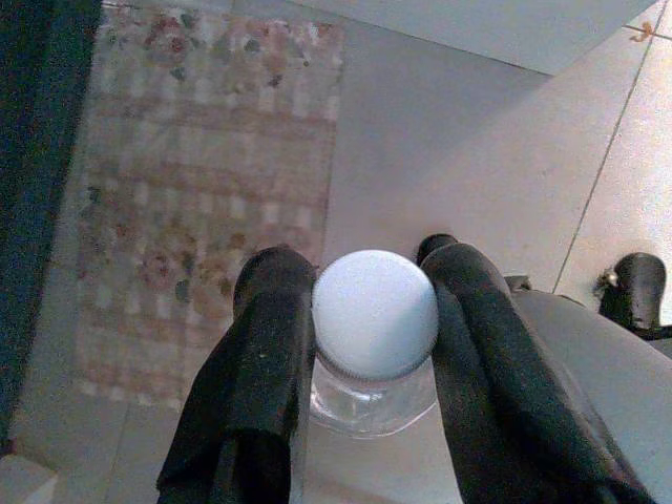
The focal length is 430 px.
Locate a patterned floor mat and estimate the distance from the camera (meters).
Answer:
[201,201], 0.676 meters

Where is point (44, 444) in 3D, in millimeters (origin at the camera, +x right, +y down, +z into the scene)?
(-533, 344, 765)

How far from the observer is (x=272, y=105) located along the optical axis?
65.0 cm

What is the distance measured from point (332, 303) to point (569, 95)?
66.8cm

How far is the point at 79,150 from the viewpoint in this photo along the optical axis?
67.8 cm

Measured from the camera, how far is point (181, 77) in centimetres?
65.3

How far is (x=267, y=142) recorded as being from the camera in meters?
0.657

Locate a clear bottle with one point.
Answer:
(373,394)

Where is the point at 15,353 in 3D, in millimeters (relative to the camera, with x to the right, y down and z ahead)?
(-544, 167, 710)

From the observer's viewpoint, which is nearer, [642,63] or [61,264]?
[642,63]

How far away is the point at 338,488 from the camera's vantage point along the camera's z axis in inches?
28.65

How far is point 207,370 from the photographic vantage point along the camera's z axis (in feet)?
0.219

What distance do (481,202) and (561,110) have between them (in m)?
0.171

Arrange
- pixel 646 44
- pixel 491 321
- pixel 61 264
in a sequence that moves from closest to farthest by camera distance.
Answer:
1. pixel 491 321
2. pixel 646 44
3. pixel 61 264

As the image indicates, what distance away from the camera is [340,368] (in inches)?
3.30

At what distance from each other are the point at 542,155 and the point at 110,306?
0.721 m

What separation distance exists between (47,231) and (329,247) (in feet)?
1.494

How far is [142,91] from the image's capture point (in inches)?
25.98

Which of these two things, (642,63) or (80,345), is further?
(80,345)
